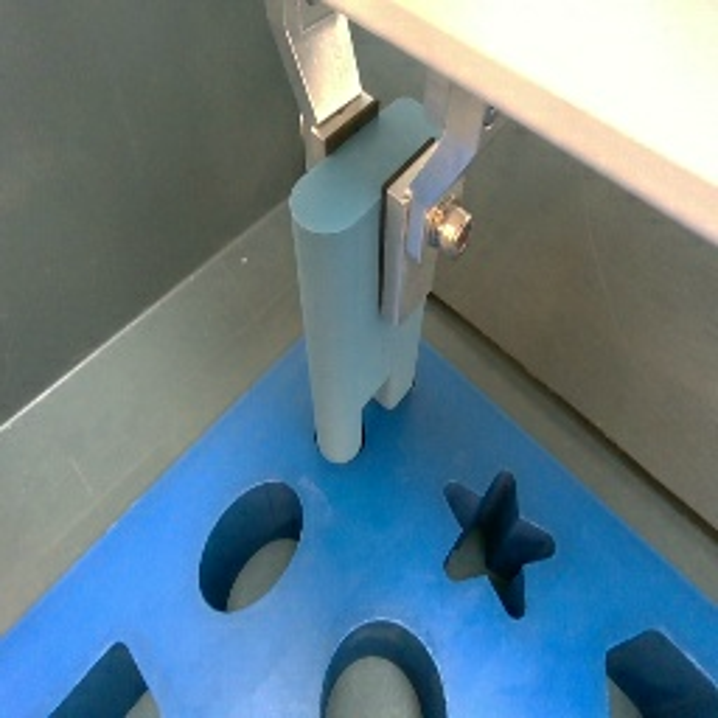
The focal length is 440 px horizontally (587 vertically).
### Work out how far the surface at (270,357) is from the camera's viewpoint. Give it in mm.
Around 279 mm.

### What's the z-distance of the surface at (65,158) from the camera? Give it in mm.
Around 236 mm.

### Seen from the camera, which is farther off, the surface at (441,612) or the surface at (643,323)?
The surface at (643,323).

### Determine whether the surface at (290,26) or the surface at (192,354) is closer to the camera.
The surface at (290,26).

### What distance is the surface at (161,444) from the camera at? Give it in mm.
Around 247 mm.

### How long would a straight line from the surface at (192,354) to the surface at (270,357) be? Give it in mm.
Around 50 mm.

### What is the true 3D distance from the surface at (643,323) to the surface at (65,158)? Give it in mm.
Around 325 mm.

